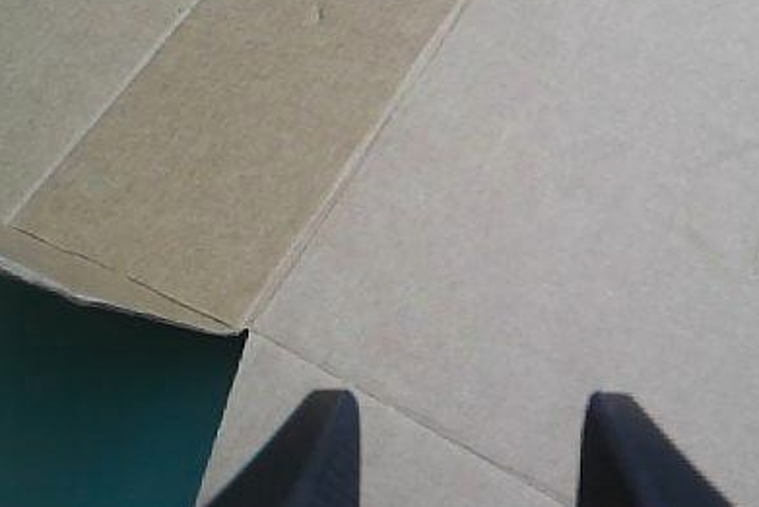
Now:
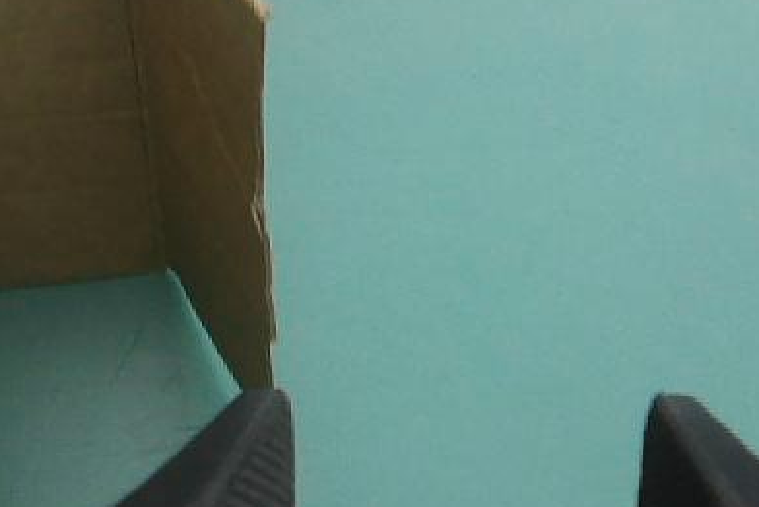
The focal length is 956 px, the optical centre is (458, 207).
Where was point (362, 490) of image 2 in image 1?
out of view
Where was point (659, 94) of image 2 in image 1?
out of view
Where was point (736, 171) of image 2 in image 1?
out of view
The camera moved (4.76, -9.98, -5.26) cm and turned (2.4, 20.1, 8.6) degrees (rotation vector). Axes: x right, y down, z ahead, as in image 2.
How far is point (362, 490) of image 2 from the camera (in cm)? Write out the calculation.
Same point in image 1: out of view, so can't triangulate
Depth by eye ≈ 37.5 cm
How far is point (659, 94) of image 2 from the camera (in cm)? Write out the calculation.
Same point in image 1: out of view, so can't triangulate
Depth by eye ≈ 52.1 cm
